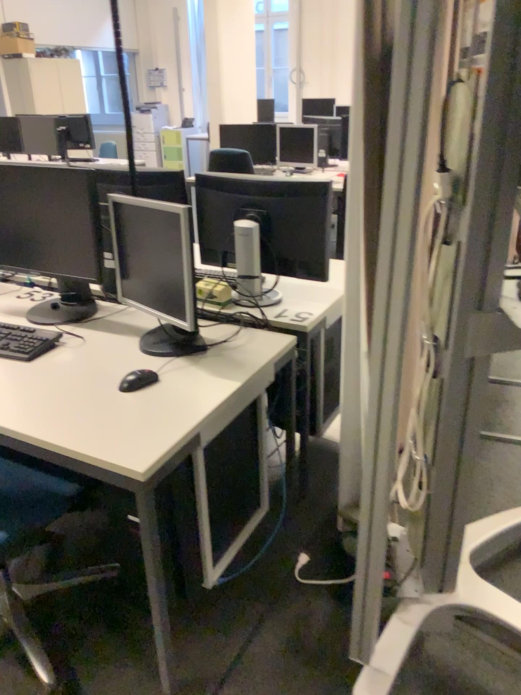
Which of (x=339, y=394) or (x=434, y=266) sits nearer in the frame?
(x=434, y=266)

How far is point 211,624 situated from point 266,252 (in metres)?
1.25

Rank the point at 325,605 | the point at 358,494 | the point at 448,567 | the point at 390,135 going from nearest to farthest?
the point at 390,135 < the point at 448,567 < the point at 325,605 < the point at 358,494

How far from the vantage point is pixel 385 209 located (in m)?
0.95

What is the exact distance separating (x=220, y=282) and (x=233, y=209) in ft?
0.92

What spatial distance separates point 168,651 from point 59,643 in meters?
0.32

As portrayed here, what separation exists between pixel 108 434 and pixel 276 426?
0.76 metres

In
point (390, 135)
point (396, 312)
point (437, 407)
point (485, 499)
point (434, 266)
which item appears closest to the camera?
point (390, 135)

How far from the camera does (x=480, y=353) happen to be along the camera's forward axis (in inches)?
48.7

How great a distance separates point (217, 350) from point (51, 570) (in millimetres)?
893

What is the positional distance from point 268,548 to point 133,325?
0.90 metres

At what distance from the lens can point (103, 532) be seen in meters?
2.08

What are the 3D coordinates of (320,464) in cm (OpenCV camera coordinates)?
(23, 48, 222)

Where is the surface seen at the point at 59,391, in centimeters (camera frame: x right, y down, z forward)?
(-54, 14, 156)

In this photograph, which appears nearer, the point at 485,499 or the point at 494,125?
the point at 494,125

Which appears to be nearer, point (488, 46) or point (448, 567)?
point (488, 46)

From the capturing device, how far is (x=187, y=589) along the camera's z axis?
1.71m

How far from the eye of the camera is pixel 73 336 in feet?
6.19

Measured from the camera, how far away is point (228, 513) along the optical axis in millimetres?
1743

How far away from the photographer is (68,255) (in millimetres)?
1908

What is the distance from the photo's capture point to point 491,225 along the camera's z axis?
3.65 feet

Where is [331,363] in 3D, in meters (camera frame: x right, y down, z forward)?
(0.28, 0.09, 2.27)

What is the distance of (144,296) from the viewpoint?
5.79 feet
